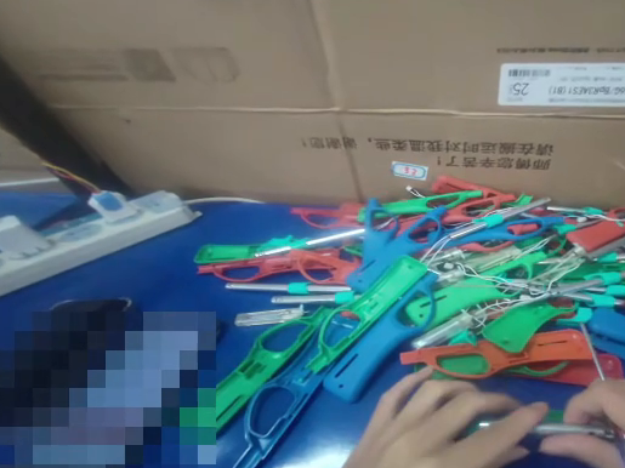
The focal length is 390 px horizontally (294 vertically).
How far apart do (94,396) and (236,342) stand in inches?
4.26

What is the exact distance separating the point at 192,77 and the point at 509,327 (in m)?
0.455

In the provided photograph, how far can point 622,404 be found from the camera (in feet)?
0.525

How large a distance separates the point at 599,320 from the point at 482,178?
0.241 m

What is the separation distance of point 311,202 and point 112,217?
0.227 meters

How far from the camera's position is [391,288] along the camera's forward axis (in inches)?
13.94

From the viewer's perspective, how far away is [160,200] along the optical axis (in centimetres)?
58.7

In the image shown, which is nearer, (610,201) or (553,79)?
(553,79)

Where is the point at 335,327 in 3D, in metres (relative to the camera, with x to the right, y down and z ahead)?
(0.023, 0.113, 0.364)

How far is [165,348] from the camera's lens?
416mm

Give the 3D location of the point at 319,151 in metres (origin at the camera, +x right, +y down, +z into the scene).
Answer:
(0.012, -0.130, 0.487)

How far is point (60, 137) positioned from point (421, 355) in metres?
0.604

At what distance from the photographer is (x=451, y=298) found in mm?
328

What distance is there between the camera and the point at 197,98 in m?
0.490

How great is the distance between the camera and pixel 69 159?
0.684m

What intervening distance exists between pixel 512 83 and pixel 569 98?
5.7 cm

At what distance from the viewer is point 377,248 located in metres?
0.402

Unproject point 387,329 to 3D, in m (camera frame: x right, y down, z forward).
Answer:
(0.064, 0.108, 0.327)

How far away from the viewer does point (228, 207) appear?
0.629 m
